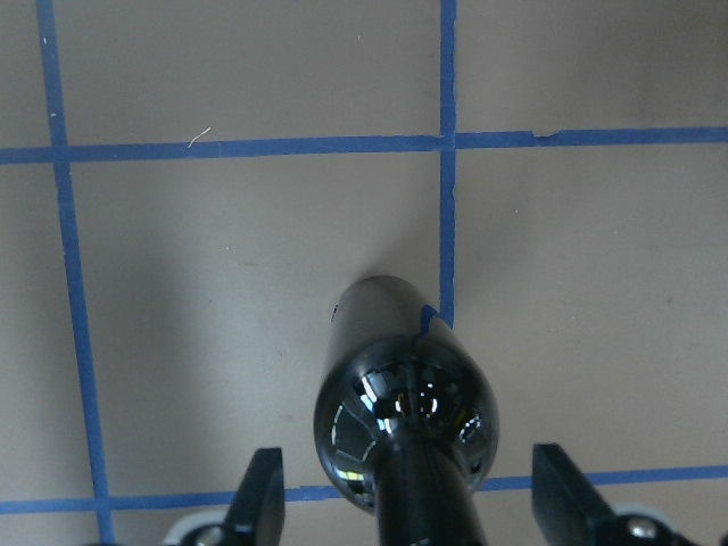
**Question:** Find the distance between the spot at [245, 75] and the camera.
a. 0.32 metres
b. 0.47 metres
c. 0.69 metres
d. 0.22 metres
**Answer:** a. 0.32 metres

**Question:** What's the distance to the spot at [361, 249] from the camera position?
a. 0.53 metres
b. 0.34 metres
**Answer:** b. 0.34 metres

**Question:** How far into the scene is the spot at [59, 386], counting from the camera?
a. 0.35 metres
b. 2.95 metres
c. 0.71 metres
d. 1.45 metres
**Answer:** a. 0.35 metres

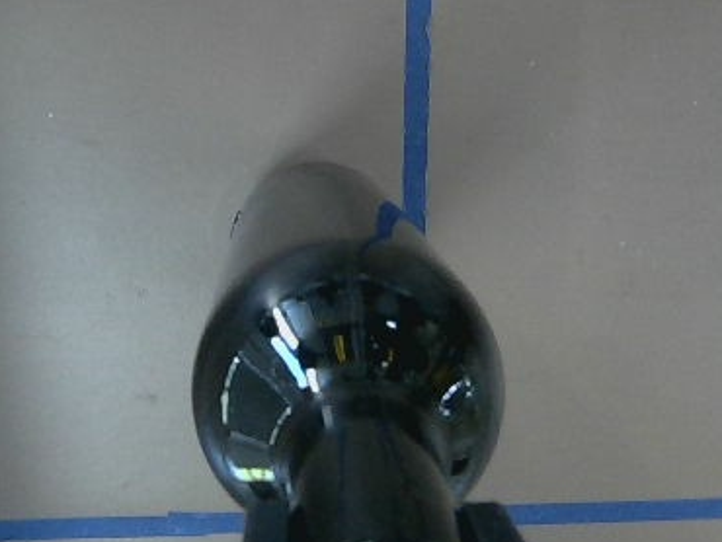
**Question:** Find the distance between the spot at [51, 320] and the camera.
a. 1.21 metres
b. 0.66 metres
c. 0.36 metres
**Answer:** c. 0.36 metres

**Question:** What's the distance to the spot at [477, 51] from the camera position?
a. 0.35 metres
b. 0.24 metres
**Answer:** a. 0.35 metres

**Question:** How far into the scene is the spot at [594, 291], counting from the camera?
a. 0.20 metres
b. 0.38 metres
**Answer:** b. 0.38 metres

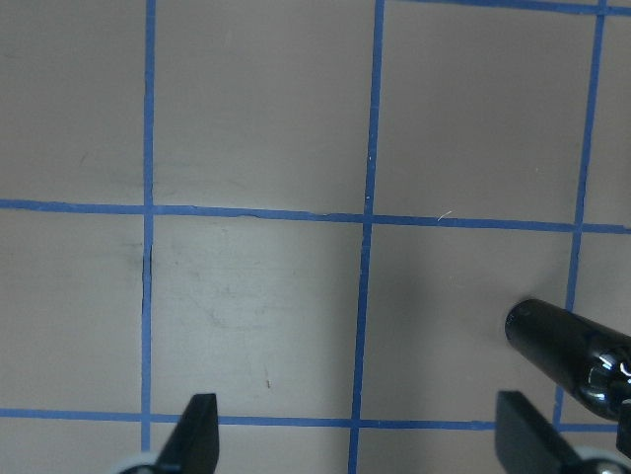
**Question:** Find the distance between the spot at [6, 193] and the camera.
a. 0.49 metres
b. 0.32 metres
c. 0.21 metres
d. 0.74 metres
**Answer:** a. 0.49 metres

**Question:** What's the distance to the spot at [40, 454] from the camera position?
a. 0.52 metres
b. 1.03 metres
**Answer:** a. 0.52 metres

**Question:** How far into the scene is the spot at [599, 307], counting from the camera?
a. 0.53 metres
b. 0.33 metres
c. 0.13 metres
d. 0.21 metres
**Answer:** a. 0.53 metres

